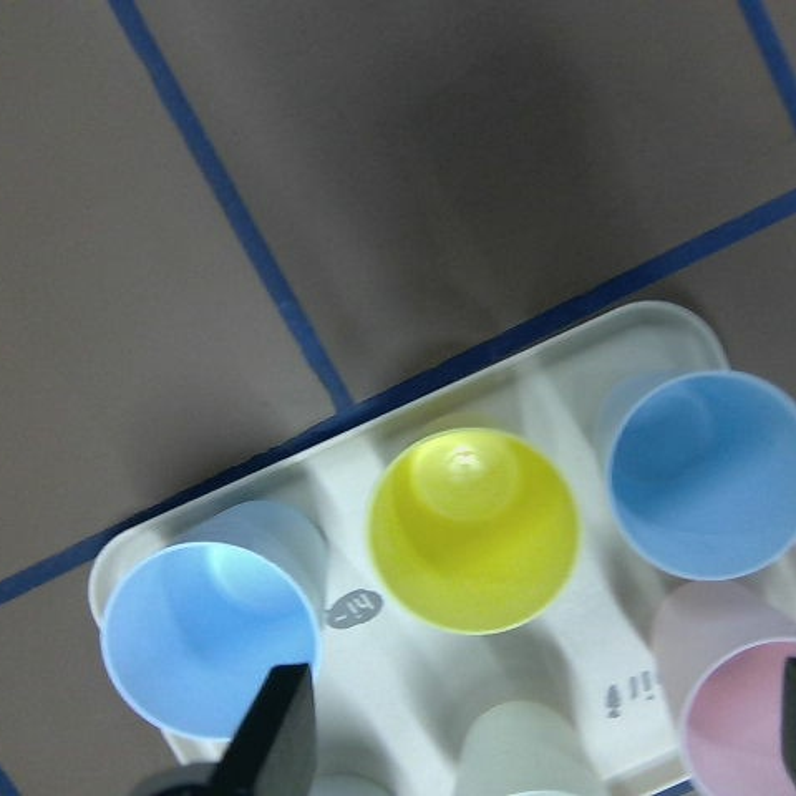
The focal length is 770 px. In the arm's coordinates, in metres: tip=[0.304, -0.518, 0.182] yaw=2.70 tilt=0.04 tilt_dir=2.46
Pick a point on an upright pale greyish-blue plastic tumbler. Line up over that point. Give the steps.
Upright pale greyish-blue plastic tumbler: at (715, 473)
Going straight down, the gripper lands at: (500, 487)
Error right in the picture ≈ 0.089 m
Error up in the picture ≈ 0.007 m
Picture right, in the arm's axes = (cos(yaw), sin(yaw)) = (cos(2.70), sin(2.70)) = (-0.904, 0.427)
Picture up, in the arm's axes = (-sin(yaw), cos(yaw)) = (-0.427, -0.904)
Move = error right × picture right + error up × picture up = 0.089 × (-0.904, 0.427) + 0.007 × (-0.427, -0.904) = (-0.083, 0.032) m
Goal = tip + move = (0.304, -0.518) + (-0.083, 0.032) = (0.221, -0.486) m
Length of the move = √((-0.083)² + 0.032²) = 0.089 m
Already lined up (within 0.02 m)? 0.089 ≥ 0.02, so no
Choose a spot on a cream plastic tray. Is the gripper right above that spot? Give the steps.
Cream plastic tray: at (679, 340)
Going straight down, the gripper lands at: (500, 487)
Error right in the picture ≈ 0.081 m
Error up in the picture ≈ 0.060 m
Picture right, in the arm's axes = (cos(yaw), sin(yaw)) = (cos(2.70), sin(2.70)) = (-0.904, 0.427)
Picture up, in the arm's axes = (-sin(yaw), cos(yaw)) = (-0.427, -0.904)
Move = error right × picture right + error up × picture up = 0.081 × (-0.904, 0.427) + 0.060 × (-0.427, -0.904) = (-0.099, -0.020) m
Goal = tip + move = (0.304, -0.518) + (-0.099, -0.020) = (0.205, -0.538) m
Length of the move = √((-0.099)² + (-0.020)²) = 0.101 m
Lined up (within 0.02 m)? 0.101 ≥ 0.02, so no
